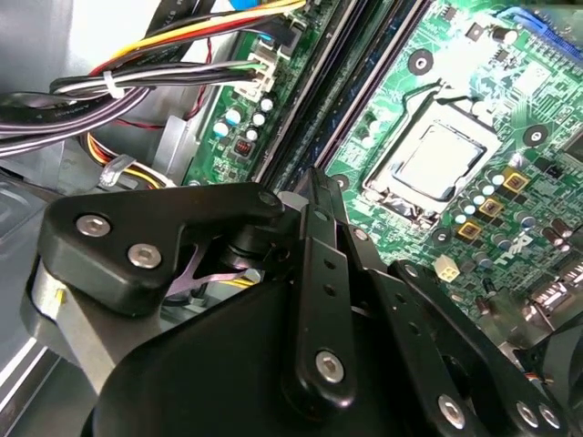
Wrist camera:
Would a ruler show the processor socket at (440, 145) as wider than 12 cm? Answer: no
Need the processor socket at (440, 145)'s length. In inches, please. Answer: Somewhere around 2.9 in.
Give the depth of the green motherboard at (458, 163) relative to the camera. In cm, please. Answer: Roughly 19.4 cm.
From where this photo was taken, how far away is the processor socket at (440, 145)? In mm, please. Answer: Estimated at 190 mm.
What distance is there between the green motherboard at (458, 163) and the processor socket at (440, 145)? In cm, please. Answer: 1.5 cm
